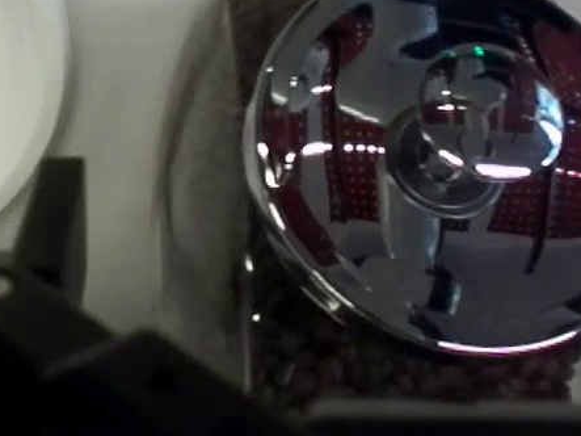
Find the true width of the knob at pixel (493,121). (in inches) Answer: About 1.7 inches.
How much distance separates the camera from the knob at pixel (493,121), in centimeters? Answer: About 29.5 centimeters.
